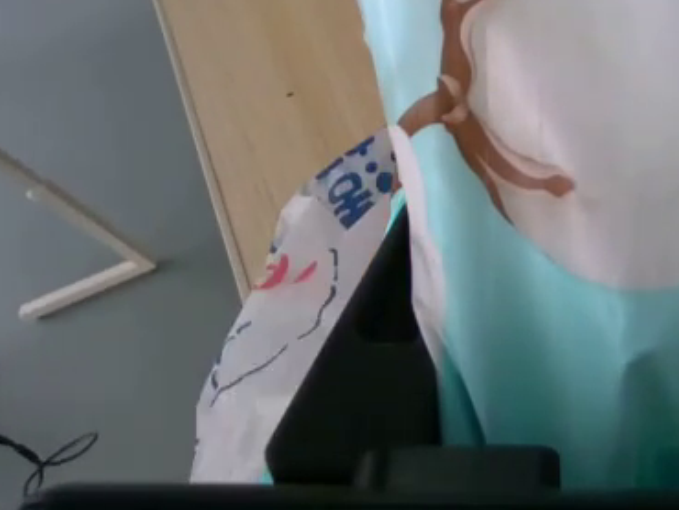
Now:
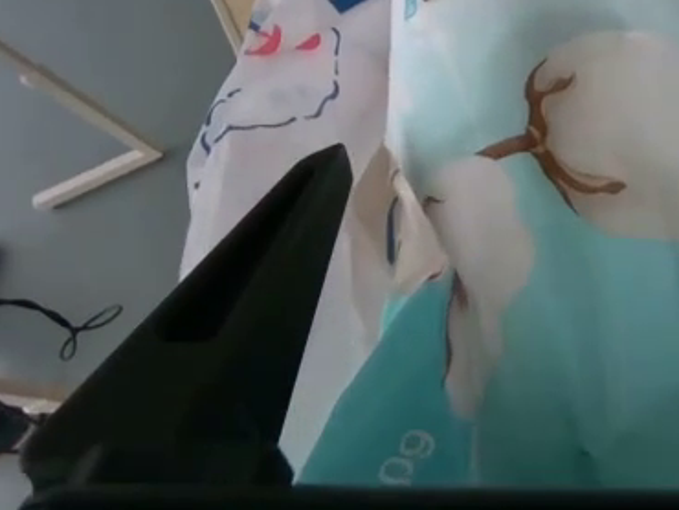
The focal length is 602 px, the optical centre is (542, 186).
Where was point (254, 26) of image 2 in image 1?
[272, 251]
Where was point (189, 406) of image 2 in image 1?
on the gripper
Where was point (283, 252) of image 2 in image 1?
on the gripper
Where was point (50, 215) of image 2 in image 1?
[35, 326]
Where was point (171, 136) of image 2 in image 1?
[165, 248]
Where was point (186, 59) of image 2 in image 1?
[189, 169]
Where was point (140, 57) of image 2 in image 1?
[144, 166]
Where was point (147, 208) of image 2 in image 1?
[136, 320]
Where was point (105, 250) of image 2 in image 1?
[88, 364]
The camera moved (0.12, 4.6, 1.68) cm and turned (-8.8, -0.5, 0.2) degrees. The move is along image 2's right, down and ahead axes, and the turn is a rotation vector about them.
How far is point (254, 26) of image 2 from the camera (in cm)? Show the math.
In image 1: (272, 251)
Lens distortion: small
Without the rotation = (272, 251) rotated by (8.8, 0.5, -0.2) degrees = (280, 159)
Parallax in y = 159 − 26 = 133 px
Pixels from centre = 159 − 186 = -27 px
Depth = (focal length × move down − pixels from centre × move ahead) ÷ parallax = (602 × 4.6 − (-27) × 1.68) ÷ 133 = (2769.2 − (-45.36)) ÷ 133 = 2814.56 ÷ 133 = 21.2 cm
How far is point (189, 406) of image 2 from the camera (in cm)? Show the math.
In image 1: it moves with the camera, so can't triangulate
Estimated depth ≈ 6.6 cm
